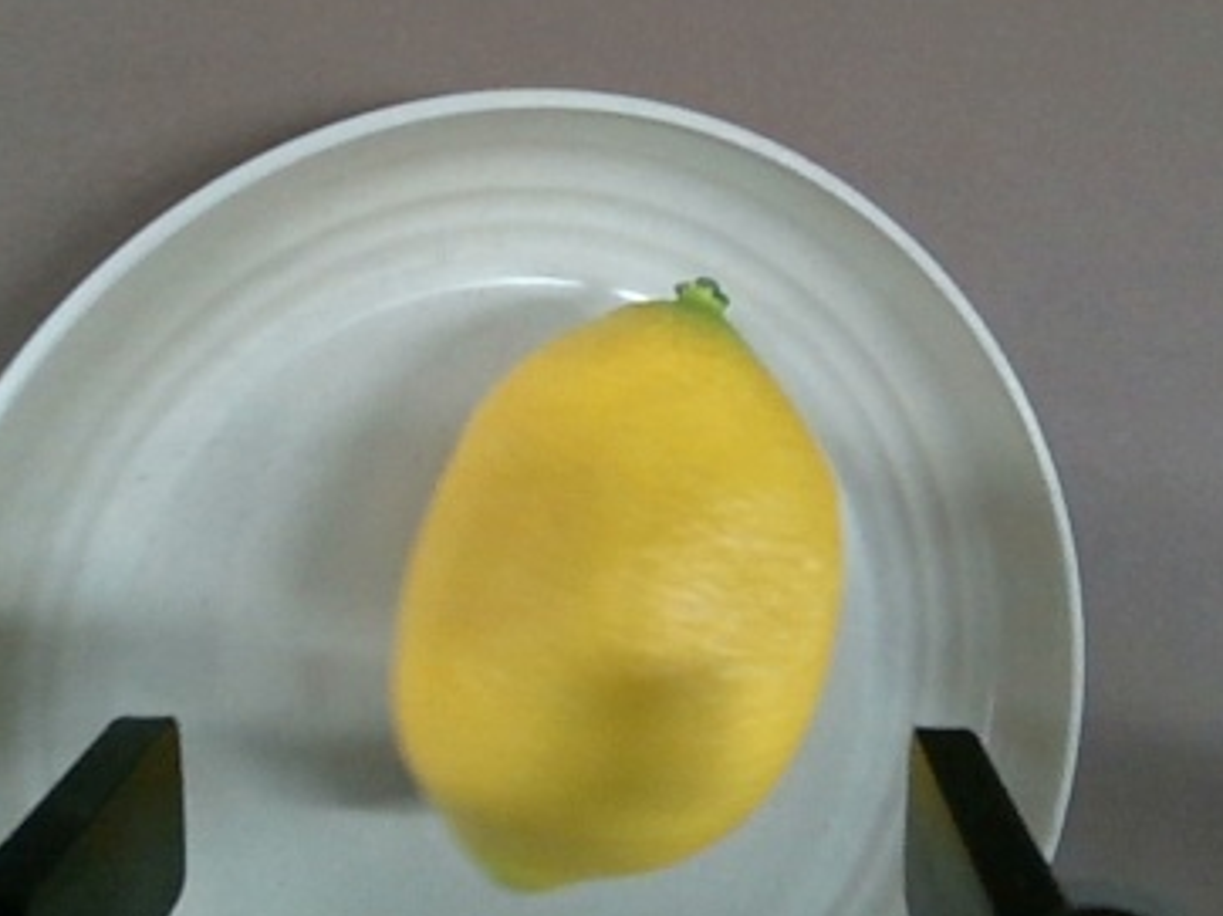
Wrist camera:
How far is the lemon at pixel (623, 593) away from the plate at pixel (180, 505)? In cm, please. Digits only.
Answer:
8.0
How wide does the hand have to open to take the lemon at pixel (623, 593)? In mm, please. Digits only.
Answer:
68
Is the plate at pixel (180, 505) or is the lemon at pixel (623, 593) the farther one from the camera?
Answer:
plate
